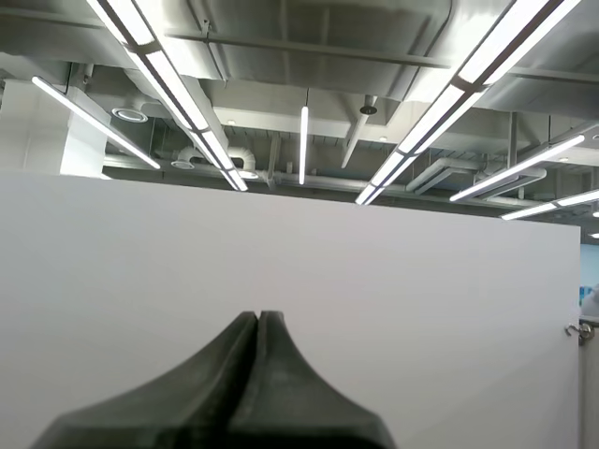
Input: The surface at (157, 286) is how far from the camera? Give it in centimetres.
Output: 51.8 centimetres
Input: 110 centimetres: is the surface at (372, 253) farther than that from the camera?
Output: no
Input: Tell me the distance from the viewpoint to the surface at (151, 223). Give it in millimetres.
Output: 532 millimetres
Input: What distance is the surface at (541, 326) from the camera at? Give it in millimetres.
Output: 522 millimetres
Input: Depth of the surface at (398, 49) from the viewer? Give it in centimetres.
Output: 209.7 centimetres
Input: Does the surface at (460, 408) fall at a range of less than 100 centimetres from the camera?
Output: yes
